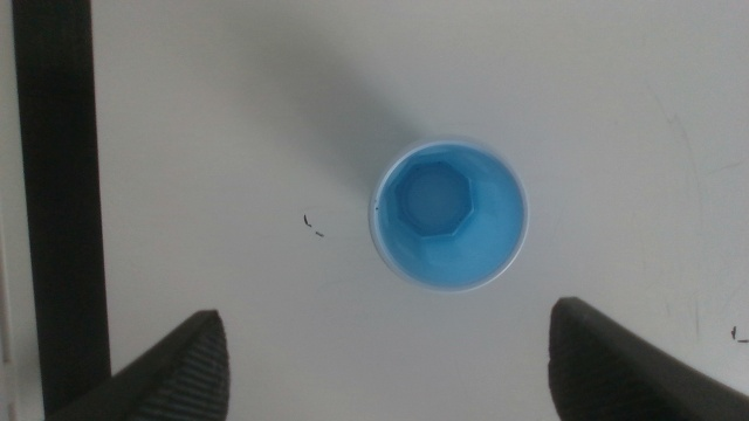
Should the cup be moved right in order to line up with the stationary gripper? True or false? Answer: false
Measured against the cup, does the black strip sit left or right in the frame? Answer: left
